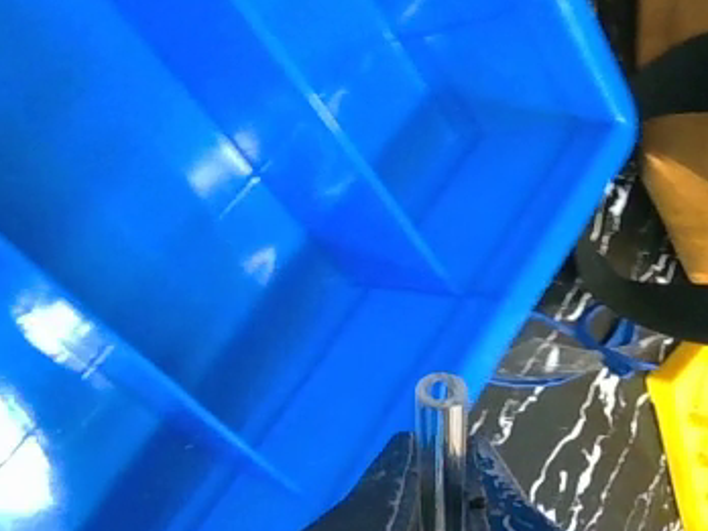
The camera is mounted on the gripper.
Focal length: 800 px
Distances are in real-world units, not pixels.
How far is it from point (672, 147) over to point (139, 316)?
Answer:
Approximately 24.1 cm.
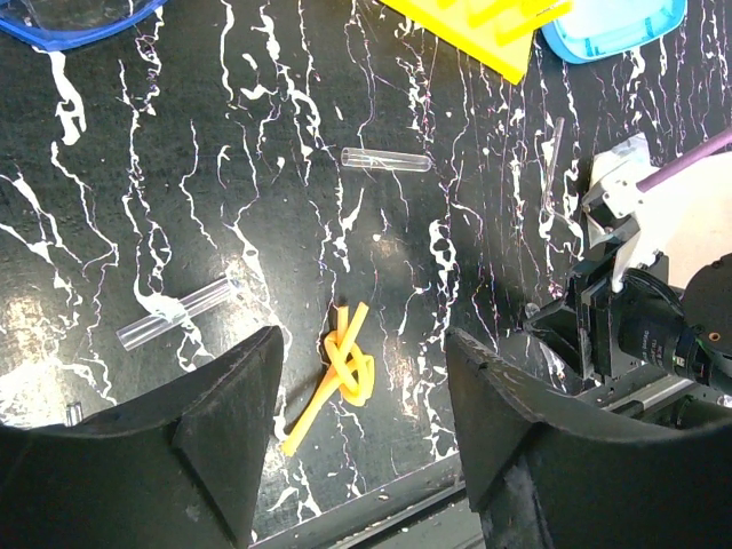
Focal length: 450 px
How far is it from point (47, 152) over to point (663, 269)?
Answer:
Approximately 40.1 cm.
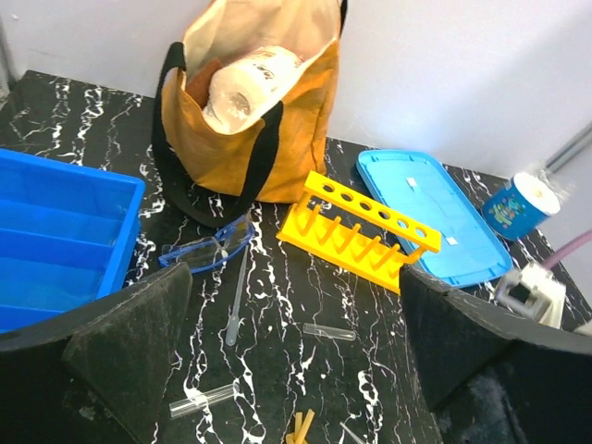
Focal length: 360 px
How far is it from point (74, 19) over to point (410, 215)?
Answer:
Approximately 66.5 cm.
